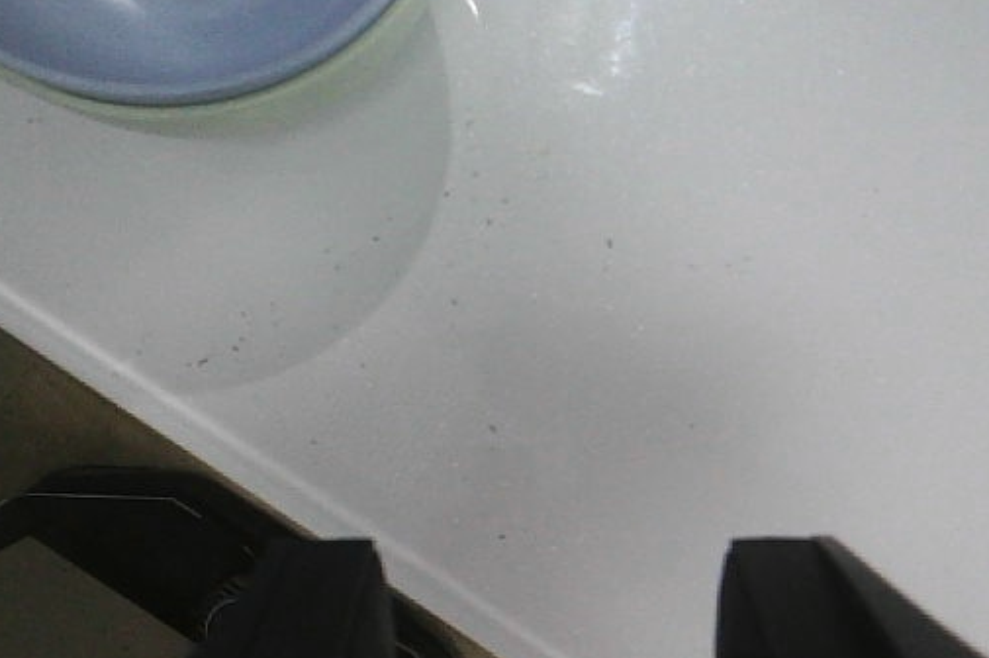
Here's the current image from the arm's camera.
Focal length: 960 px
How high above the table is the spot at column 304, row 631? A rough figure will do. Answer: 17cm
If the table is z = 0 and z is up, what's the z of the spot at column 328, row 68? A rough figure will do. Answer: 6cm
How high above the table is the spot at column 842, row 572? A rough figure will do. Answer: 16cm
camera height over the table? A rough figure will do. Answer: 27cm
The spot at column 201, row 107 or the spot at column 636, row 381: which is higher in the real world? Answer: the spot at column 201, row 107
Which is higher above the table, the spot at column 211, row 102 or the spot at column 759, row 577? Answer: the spot at column 759, row 577
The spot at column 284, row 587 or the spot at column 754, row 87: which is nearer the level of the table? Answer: the spot at column 754, row 87
